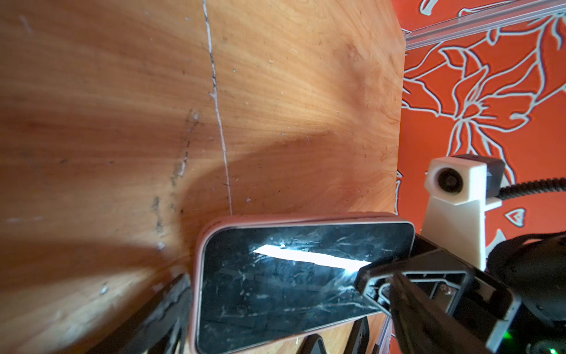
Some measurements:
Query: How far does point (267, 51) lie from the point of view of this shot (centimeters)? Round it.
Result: 14 cm.
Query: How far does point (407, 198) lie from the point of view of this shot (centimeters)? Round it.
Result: 62 cm.
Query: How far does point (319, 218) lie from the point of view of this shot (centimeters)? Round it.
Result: 12 cm.
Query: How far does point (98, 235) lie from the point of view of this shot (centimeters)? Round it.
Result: 8 cm.
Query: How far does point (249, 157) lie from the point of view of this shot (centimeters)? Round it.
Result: 13 cm.
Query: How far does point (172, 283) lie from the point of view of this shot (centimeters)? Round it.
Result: 8 cm.
